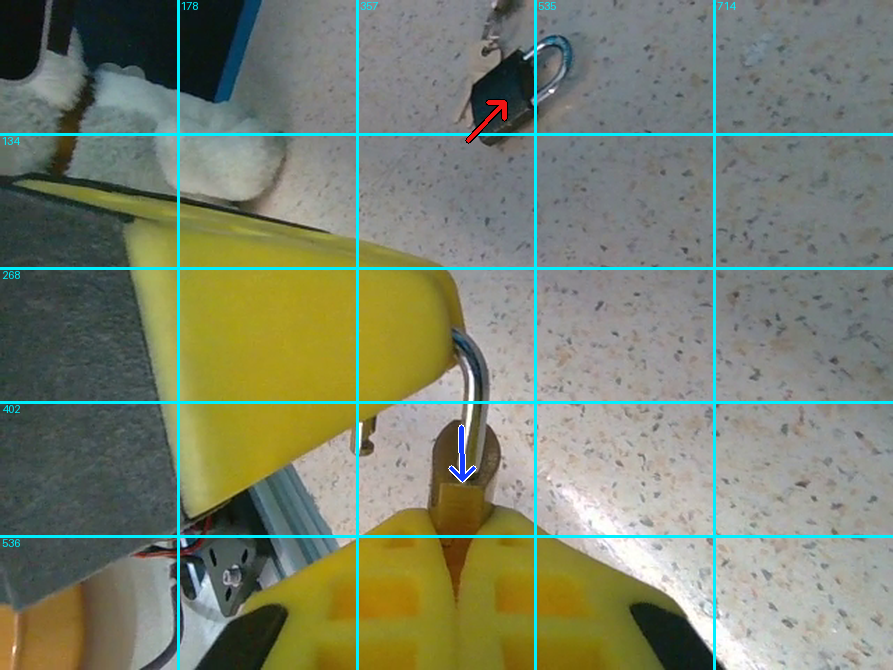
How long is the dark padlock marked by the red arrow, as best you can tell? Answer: about 5.0 cm
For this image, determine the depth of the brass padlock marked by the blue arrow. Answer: about 8.8 cm
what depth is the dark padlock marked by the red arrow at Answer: about 23.5 cm
